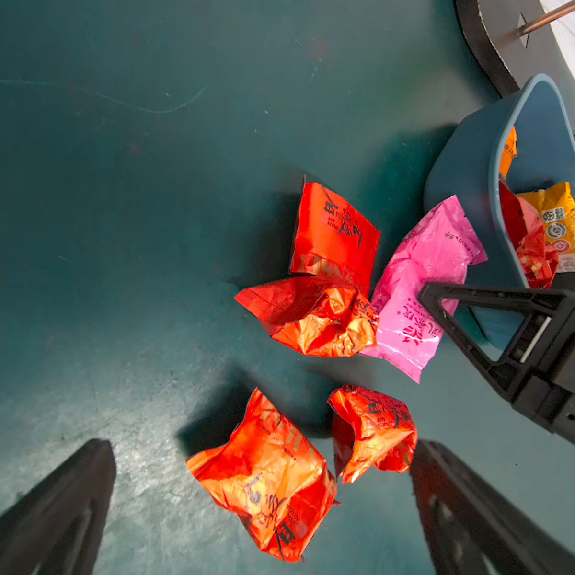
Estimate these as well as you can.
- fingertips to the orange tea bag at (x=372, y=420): 12.3 cm.
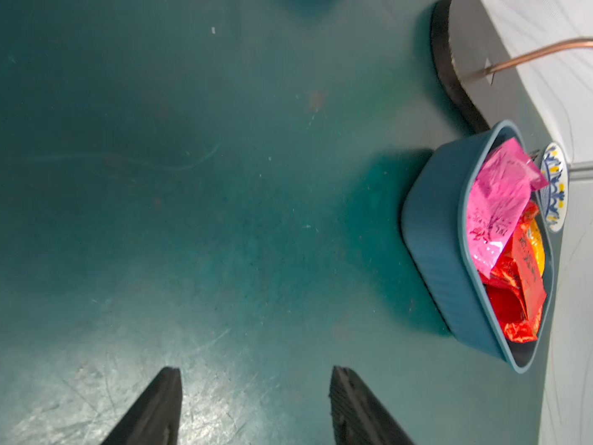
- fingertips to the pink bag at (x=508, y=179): 29.2 cm.
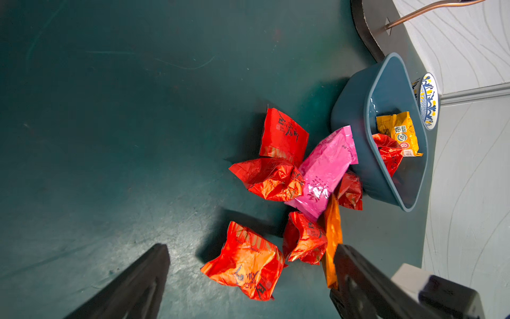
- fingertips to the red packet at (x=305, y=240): 13.0 cm.
